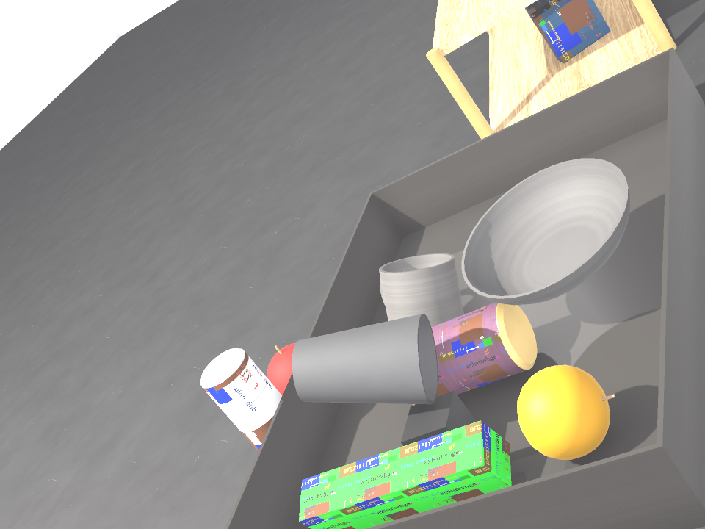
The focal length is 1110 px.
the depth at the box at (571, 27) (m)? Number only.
1.482
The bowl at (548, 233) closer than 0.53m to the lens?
No
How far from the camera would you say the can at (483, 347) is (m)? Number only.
0.967
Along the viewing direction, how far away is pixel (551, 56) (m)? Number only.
1.552
